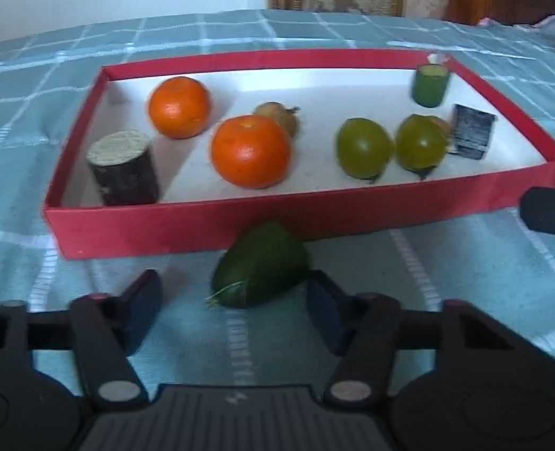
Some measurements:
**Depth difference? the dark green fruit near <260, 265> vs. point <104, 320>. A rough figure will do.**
Roughly 7 cm.

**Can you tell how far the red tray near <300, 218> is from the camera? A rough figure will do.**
18 cm from the camera.

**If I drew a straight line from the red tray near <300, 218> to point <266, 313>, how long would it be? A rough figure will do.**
Roughly 5 cm in a straight line.

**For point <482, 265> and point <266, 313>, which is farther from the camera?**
point <482, 265>

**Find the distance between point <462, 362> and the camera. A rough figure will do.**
It's about 7 cm away.

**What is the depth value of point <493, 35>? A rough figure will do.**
Around 61 cm.

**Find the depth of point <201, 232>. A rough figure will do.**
It's about 17 cm away.

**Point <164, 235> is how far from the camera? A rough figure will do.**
Close to 17 cm.

